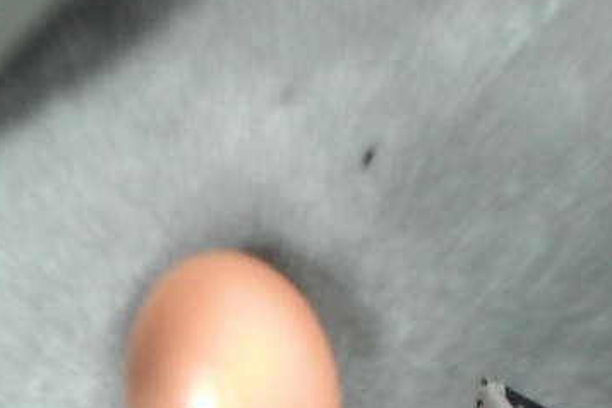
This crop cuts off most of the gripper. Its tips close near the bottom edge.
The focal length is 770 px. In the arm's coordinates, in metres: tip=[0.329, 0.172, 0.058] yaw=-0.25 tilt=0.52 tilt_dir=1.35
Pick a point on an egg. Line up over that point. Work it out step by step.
Egg: pixel (234, 396)
Where the gripper would land: (210, 395)
Gap right in the image ≈ 0.005 m
Gap up in the image ≈ -0.001 m
Image right, in the arm's axes = (cos(yaw), sin(yaw)) = (cos(-0.25), sin(-0.25)) = (0.969, -0.247)
Image up, in the arm's axes = (-sin(yaw), cos(yaw)) = (0.247, 0.969)
Move = gap right · image right + gap up · image up = 0.005 · (0.969, -0.247) + (-0.001) · (0.247, 0.969) = (0.005, -0.002) m
Target = tip + move = (0.329, 0.172) + (0.005, -0.002) = (0.334, 0.170) m
Distance to move = √(0.005² + (-0.002)²) = 0.005 m
Already lined up (within 0.02 m)? 0.005 < 0.02, so yes
